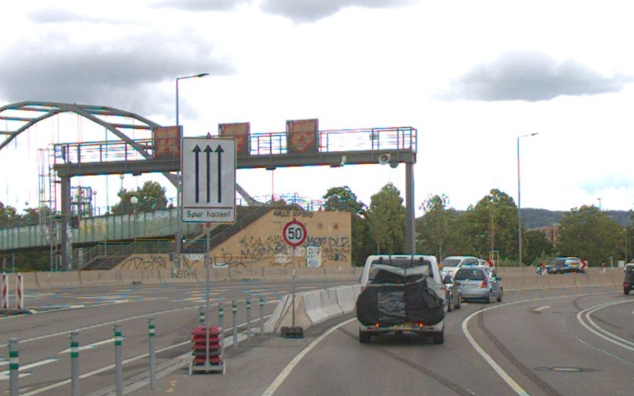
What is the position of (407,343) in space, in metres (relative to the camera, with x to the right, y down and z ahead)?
(2.03, 3.13, 27.69)

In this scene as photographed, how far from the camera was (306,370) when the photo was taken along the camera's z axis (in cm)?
2021

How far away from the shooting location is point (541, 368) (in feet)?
67.8

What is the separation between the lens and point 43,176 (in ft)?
207

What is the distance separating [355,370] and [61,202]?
4406 centimetres

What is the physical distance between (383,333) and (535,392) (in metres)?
9.19

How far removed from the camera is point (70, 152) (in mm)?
62326

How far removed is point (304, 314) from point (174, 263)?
3717cm

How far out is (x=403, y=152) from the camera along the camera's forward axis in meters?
57.1

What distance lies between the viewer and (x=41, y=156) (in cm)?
6312

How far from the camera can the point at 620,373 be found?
19826 mm

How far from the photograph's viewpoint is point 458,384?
1754 cm

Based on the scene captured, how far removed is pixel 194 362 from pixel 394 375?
4.17 metres

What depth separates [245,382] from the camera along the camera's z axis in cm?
1837

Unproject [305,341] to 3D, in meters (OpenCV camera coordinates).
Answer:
(-0.26, 3.10, 27.92)

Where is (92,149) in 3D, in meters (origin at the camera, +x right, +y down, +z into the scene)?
(-11.19, -2.25, 63.20)
